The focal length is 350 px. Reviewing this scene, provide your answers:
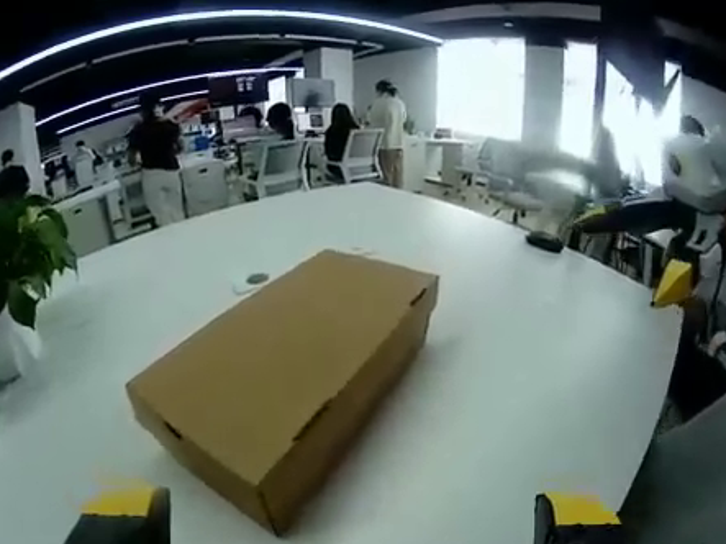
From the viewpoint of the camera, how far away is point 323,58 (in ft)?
16.280

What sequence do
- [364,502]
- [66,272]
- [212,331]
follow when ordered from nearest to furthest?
[364,502], [212,331], [66,272]

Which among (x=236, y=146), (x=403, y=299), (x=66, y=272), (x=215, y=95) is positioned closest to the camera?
(x=403, y=299)

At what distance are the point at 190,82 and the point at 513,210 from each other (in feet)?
18.634

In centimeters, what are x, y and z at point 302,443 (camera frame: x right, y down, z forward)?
(-3.8, 10.6, 19.4)

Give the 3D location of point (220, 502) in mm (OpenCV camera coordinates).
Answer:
(-120, 185, 221)

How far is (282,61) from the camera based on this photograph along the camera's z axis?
5511 millimetres

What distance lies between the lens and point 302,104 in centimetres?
349.3

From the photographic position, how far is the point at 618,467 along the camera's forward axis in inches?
9.24

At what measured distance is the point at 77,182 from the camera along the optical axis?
3624 mm

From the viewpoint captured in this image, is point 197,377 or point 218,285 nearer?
point 197,377

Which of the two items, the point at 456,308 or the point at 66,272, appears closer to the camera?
the point at 456,308

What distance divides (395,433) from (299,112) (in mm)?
3875

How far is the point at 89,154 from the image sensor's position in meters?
4.126

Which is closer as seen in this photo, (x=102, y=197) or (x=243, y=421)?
(x=243, y=421)

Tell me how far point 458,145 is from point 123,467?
471.4cm

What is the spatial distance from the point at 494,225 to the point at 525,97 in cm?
413.2

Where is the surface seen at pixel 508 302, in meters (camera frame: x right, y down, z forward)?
(0.234, 0.042, 0.519)

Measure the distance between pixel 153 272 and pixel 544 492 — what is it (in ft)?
2.498

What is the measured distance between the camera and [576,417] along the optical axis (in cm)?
30.3

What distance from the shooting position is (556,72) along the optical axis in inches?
133.94

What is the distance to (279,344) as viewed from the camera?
0.891ft

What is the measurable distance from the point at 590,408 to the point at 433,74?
18.202ft
